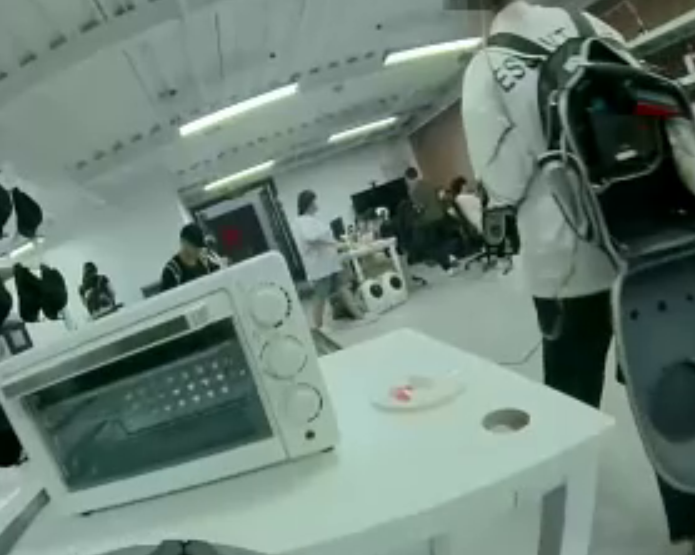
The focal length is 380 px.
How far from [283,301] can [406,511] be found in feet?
0.826

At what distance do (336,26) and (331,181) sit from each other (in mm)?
2469

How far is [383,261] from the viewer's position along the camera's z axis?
5153mm

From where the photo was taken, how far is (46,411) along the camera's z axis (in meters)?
0.372

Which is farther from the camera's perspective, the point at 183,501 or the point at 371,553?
the point at 183,501

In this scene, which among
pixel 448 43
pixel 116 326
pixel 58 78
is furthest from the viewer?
pixel 448 43

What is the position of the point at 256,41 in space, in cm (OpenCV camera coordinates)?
(-65.6, -216.8, 326.7)

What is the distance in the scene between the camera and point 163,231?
4680mm

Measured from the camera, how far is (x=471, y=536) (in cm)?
113.7

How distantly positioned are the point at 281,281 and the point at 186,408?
20.2 centimetres

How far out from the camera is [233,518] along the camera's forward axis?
359mm

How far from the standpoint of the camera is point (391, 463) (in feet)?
1.406

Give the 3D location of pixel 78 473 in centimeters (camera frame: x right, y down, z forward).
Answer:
(-35.7, 27.3, 38.3)

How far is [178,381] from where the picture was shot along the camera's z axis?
1.381 feet

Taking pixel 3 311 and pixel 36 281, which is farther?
pixel 36 281

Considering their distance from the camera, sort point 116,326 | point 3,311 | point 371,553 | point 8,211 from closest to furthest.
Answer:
point 371,553, point 116,326, point 3,311, point 8,211

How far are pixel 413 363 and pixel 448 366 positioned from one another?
73 mm

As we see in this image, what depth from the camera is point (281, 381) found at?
42.8cm

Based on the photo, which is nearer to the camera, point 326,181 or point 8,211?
point 8,211

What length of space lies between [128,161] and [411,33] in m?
3.545

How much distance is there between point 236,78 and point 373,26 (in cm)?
151.3

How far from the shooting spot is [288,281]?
42.9 centimetres

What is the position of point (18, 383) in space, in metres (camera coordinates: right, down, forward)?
(-0.411, 0.126, 0.343)
